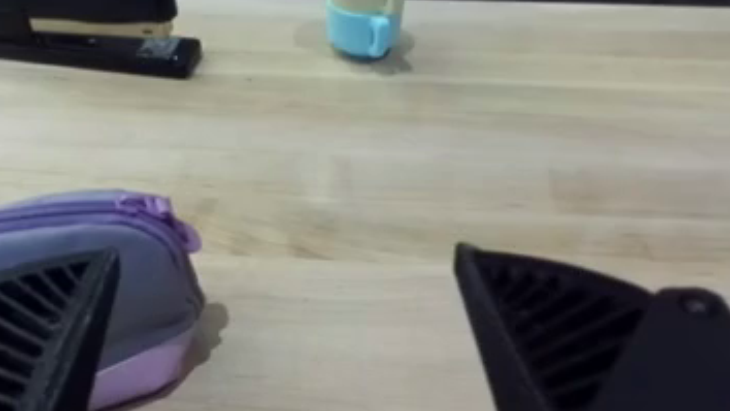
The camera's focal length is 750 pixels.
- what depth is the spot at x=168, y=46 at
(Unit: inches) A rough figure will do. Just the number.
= 21
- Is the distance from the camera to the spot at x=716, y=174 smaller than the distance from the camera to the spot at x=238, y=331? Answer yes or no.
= no
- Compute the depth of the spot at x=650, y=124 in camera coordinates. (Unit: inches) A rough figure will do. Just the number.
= 20
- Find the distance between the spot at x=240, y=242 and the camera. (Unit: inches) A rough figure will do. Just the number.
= 16
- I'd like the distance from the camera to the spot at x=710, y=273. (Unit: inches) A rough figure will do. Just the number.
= 16
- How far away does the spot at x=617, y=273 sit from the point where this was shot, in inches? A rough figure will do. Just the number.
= 16
